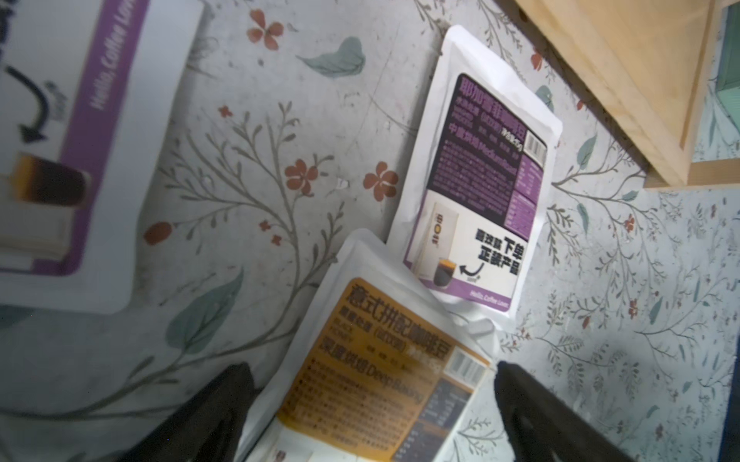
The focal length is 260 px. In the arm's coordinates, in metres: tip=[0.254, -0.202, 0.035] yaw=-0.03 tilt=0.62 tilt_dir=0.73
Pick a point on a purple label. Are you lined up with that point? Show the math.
Purple label: pixel (93, 121)
Going straight down, the gripper lands at: (366, 372)
Offset right in the image ≈ -0.074 m
Offset up in the image ≈ 0.080 m
Image right, in the arm's axes = (cos(yaw), sin(yaw)) = (cos(-0.03), sin(-0.03)) = (1.000, -0.030)
Image up, in the arm's axes = (-sin(yaw), cos(yaw)) = (0.030, 1.000)
Move = offset right × image right + offset up × image up = -0.074 × (1.000, -0.030) + 0.080 × (0.030, 1.000) = (-0.072, 0.082) m
New position = tip + move = (0.254, -0.202) + (-0.072, 0.082) = (0.182, -0.120) m
Length of the move = √((-0.072)² + 0.082²) = 0.109 m
Lined up (within 0.02 m)? 0.109 ≥ 0.02, so no
